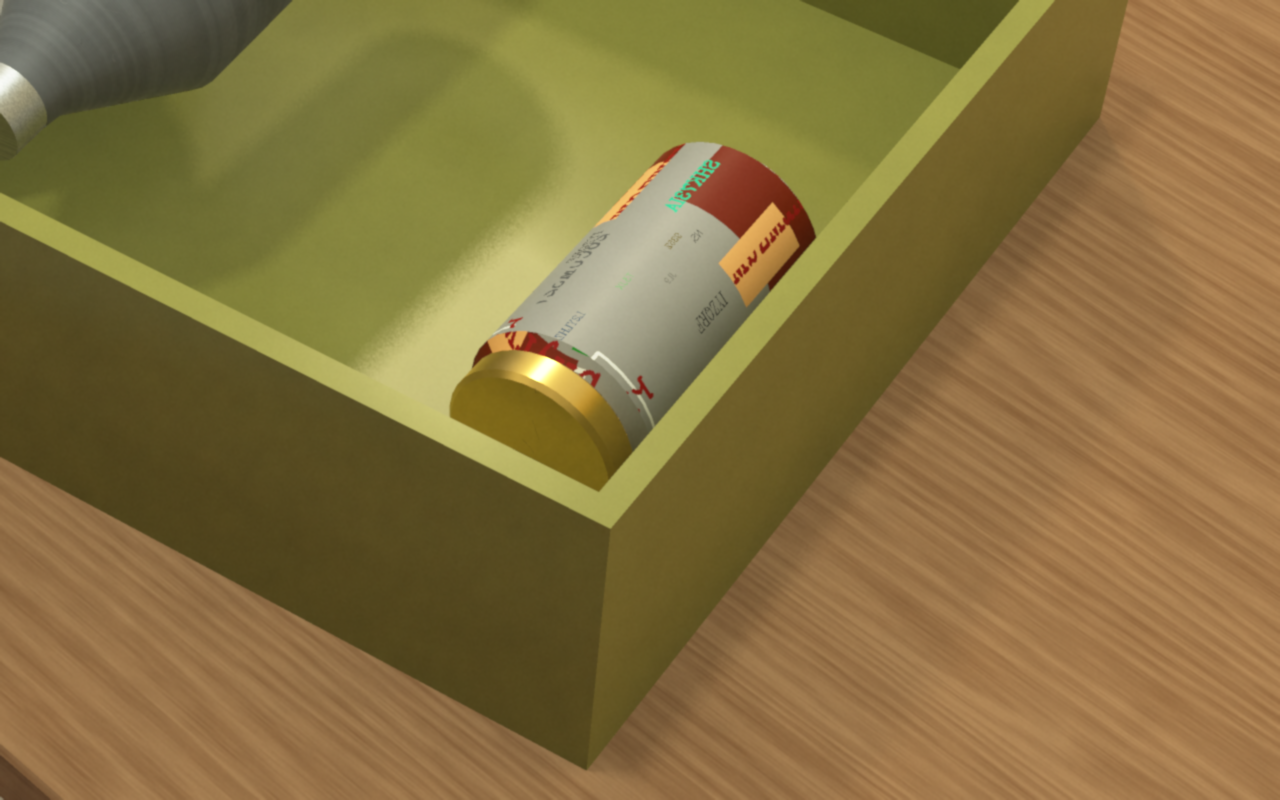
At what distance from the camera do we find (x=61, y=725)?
3.189 ft

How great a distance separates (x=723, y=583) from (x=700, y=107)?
0.256 m

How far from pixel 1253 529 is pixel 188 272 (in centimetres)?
40.3

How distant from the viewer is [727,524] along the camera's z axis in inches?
39.24

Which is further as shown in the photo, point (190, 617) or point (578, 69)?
point (578, 69)

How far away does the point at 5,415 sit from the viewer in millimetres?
1032

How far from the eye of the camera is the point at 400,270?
3.695ft

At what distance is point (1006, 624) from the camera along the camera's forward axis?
1031 millimetres

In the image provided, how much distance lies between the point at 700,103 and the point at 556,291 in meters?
0.205

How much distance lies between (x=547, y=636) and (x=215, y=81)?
0.353 meters

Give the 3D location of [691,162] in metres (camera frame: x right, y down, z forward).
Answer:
(0.019, -0.085, 1.073)

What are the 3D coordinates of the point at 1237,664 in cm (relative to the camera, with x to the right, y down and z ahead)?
(20.5, 9.1, 102.6)

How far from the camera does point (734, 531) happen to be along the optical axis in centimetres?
100.8

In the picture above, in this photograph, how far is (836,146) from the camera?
46.99 inches

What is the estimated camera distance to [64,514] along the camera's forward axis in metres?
1.035

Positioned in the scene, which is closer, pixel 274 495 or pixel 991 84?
pixel 274 495
